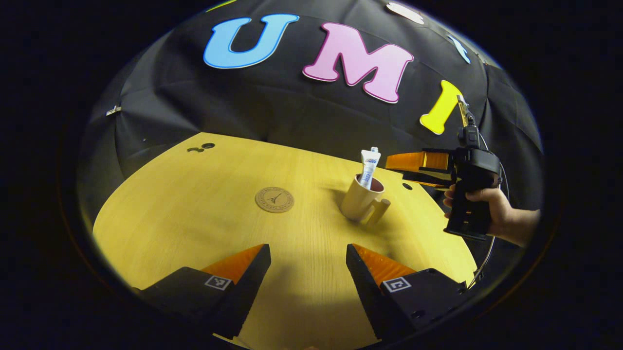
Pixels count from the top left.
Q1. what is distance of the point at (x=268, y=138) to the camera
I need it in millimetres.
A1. Approximately 615 mm.

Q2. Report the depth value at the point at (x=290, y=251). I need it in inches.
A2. Approximately 9.9 in.

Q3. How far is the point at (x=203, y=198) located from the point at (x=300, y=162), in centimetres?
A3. Approximately 35.9 cm.

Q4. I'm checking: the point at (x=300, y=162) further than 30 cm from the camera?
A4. Yes.

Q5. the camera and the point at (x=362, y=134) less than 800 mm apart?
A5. Yes.

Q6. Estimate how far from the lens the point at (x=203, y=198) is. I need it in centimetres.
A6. Approximately 29.5 cm.

